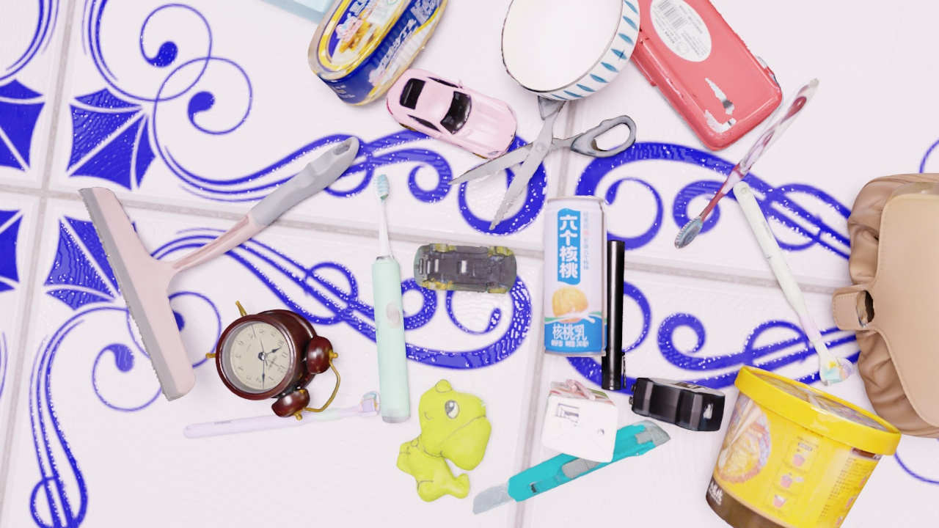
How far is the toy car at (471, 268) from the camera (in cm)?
59.7
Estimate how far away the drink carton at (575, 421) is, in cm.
54.2
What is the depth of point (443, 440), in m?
0.58
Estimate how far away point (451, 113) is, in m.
0.59
